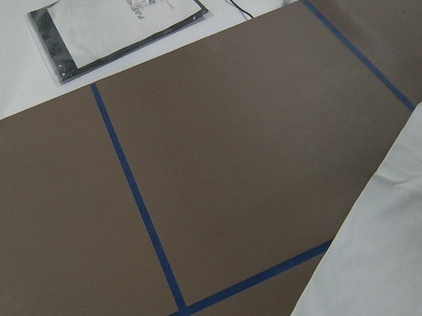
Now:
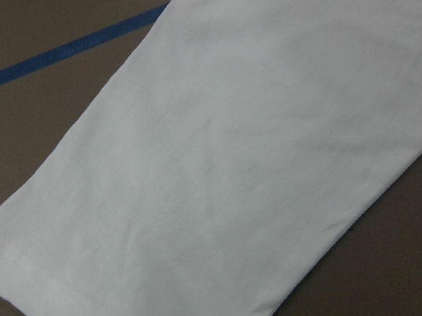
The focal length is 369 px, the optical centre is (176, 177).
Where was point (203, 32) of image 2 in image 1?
[349, 261]
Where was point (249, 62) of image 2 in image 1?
[376, 279]
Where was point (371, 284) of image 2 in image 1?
out of view
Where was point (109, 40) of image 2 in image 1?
[300, 263]
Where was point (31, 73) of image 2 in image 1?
[263, 281]
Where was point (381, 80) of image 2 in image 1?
out of view
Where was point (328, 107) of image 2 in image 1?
[420, 307]
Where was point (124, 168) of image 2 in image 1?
out of view
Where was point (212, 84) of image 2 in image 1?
[358, 291]
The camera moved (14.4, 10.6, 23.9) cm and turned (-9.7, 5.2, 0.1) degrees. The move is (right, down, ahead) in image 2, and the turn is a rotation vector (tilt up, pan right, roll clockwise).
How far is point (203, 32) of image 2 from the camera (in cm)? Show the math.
Same point in image 1: (349, 261)
Lens distortion: small
Without the rotation = (349, 261) rotated by (9.7, -5.2, -0.1) degrees = (306, 195)
Disparity in y = 195 - 32 = 163 px
Pixels from centre = 195 - 177 = 18 px
Depth = (focal length * move down - pixels from centre * move ahead) / disparity = (369 * 10.6 - 18 * 23.9) / 163 = (3911.4 - 430.2) / 163 = 3481.2 / 163 = 21.4 cm
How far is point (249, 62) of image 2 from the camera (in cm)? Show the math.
Same point in image 1: (376, 279)
Lens distortion: small
Without the rotation = (376, 279) rotated by (9.7, -5.2, -0.1) degrees = (329, 211)
Disparity in y = 211 - 62 = 149 px
Pixels from centre = 211 - 177 = 34 px
Depth = (focal length * move down - pixels from centre * move ahead) / disparity = (369 * 10.6 - 34 * 23.9) / 149 = (3911.4 - 812.6) / 149 = 3098.8 / 149 = 20.8 cm
